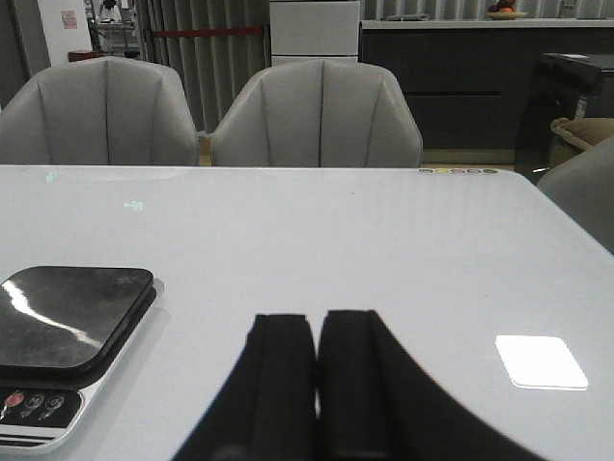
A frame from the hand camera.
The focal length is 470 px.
Q1. What is the Euclidean distance between the surface at (x=467, y=373) and the surface at (x=367, y=244)? Answer in m.
A1. 0.233

Q2. What's the distance from my viewpoint to the surface at (x=56, y=324)? Answer in m.
A2. 0.383

Q3. Taking 0.9 meters as the threshold, is the surface at (x=467, y=373) beyond it from the camera?
A3. nope

Q4. Which one is deeper in the image, the surface at (x=112, y=211) or the surface at (x=305, y=70)?
A4. surface at (x=305, y=70)

Q5. Of the two, the surface at (x=367, y=244) and the surface at (x=213, y=394), which is closest to the camera?
A5. surface at (x=213, y=394)

Q6. Distance of the surface at (x=312, y=152) from the lens? Answer in m.
A6. 1.155

